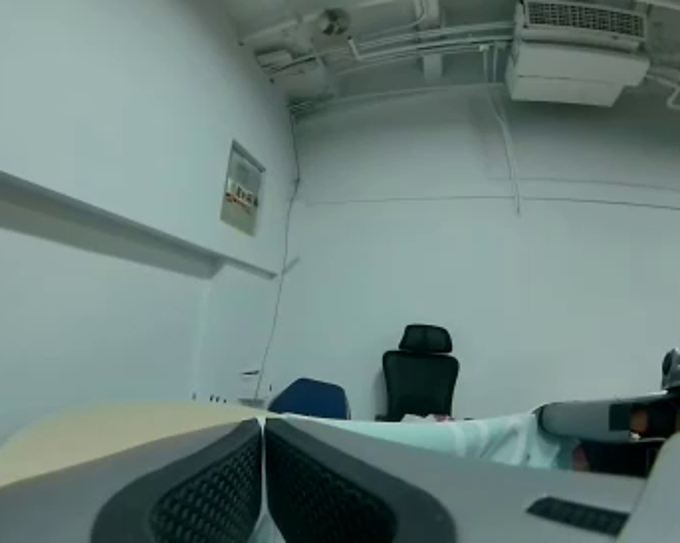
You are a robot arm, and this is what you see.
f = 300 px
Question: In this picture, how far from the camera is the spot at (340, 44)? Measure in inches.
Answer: Somewhere near 71.0 inches.

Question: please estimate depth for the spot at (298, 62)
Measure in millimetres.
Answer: The spot at (298, 62) sits about 1909 millimetres away.

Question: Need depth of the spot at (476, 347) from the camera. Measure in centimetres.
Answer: 193.3 centimetres, roughly.

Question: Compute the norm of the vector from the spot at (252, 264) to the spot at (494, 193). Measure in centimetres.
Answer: Roughly 173.6 centimetres.

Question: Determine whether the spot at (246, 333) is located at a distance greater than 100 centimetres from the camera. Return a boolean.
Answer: True

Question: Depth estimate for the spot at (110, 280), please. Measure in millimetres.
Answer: That's 1013 millimetres.

